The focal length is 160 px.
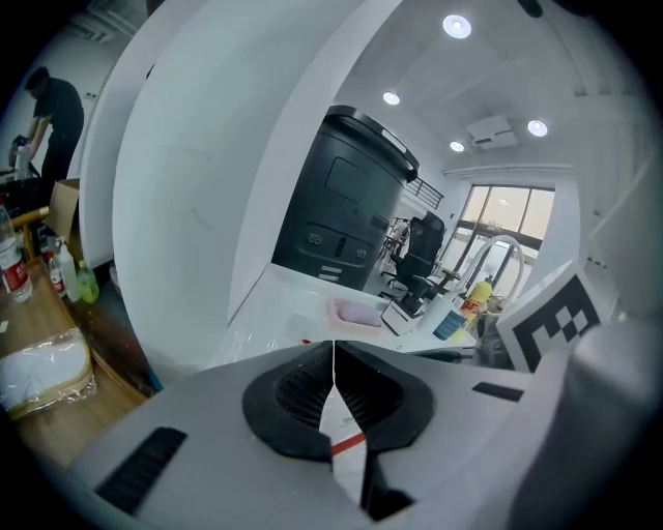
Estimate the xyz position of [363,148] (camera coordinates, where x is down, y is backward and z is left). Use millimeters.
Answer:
(-432, -497, -113)

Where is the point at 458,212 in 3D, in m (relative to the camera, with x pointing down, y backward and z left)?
(-2.171, -5.325, -5.240)

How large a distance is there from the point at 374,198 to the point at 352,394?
25.78 inches

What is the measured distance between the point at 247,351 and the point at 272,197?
201 millimetres

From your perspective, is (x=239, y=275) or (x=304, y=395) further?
(x=239, y=275)

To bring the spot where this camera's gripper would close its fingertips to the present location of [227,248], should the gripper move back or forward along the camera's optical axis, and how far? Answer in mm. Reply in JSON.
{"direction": "forward", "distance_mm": 21}

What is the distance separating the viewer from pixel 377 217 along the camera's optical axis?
2.154 feet

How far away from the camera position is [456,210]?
5331 millimetres

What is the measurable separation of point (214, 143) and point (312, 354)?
0.180 meters

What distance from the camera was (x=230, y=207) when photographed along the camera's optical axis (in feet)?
0.389

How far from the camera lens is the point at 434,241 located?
153.9 cm

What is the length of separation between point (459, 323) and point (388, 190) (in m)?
0.566

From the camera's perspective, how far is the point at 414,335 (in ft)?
1.168

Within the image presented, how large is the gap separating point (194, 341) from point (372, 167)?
2.293 ft

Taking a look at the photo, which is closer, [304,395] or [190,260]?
[304,395]

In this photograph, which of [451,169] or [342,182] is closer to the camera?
[342,182]

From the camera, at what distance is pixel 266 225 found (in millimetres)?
217

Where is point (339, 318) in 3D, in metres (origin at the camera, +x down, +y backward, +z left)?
(0.100, -0.283, -0.012)

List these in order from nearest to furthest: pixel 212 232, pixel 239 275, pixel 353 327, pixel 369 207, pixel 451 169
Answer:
1. pixel 212 232
2. pixel 239 275
3. pixel 353 327
4. pixel 369 207
5. pixel 451 169

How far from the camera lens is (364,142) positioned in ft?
1.586

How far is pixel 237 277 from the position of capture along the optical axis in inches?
6.33

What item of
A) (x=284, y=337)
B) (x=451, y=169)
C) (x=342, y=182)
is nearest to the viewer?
(x=284, y=337)

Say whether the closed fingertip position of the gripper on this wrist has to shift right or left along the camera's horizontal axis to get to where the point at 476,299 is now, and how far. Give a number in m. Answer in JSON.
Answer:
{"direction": "right", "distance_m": 0.446}

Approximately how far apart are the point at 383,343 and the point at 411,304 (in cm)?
10.6

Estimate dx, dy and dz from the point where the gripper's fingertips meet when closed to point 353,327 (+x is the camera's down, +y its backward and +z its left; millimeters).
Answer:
(68, -177, -33)

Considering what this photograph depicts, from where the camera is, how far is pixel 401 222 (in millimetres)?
4546

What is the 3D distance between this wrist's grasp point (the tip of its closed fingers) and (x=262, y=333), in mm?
141
